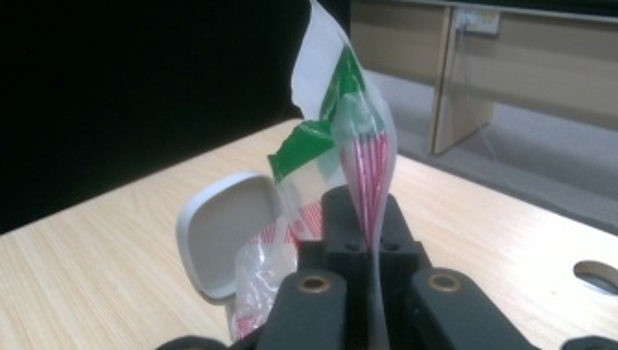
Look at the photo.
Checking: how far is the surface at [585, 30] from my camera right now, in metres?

1.467 m.

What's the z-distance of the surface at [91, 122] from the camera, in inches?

40.9 in.

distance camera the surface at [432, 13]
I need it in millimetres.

1788 mm.

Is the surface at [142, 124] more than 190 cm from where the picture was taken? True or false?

False.

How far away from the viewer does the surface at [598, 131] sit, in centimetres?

227.6 cm.

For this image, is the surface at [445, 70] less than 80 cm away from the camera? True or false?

False.

